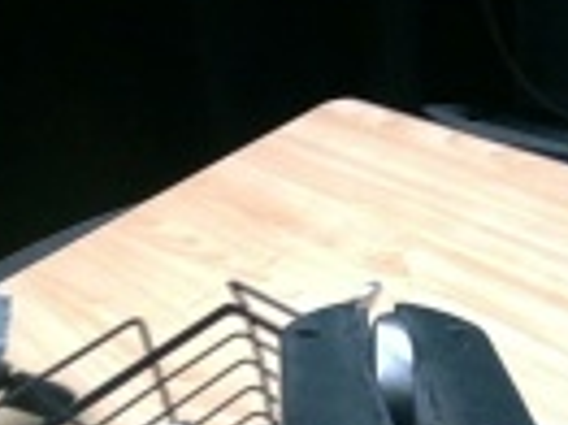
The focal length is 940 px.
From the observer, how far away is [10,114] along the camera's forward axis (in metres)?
1.74

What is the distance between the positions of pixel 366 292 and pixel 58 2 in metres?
1.25

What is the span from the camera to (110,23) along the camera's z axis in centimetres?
178.2

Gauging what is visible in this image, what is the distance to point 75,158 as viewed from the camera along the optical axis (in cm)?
183.9

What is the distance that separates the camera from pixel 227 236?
2.395 ft

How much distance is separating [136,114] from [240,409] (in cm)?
137.4

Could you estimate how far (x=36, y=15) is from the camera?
5.594ft

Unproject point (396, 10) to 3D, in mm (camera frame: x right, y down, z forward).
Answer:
(219, -387, 1884)

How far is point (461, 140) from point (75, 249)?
1.087 feet

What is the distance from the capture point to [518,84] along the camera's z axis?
6.728 ft

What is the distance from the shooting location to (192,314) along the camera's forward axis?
0.65m

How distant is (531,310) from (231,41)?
4.361ft

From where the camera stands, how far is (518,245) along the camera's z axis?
66.0 cm

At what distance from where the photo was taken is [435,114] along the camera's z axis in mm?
2094

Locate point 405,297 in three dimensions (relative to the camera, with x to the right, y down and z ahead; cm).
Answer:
(8.1, 5.8, 62.7)

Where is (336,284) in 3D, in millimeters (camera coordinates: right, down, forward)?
(36, 51, 652)

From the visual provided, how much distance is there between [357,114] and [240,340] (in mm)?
322

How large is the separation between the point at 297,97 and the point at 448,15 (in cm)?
35.1
